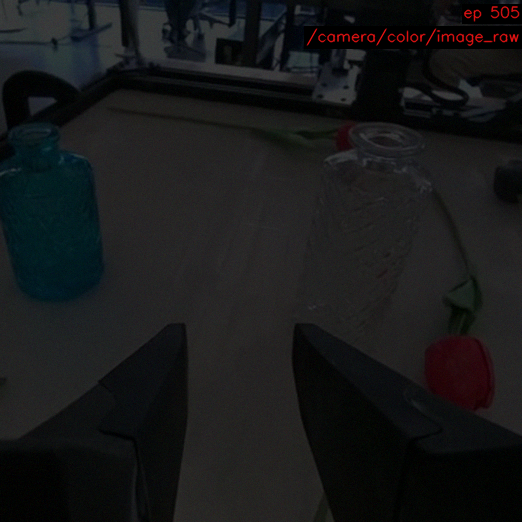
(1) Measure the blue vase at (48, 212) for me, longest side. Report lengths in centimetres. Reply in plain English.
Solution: The true length of the blue vase at (48, 212), not its pixel size, is 11 cm.
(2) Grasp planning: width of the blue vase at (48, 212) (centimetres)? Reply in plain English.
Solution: The physical width of the blue vase at (48, 212) comes out to 6 cm.
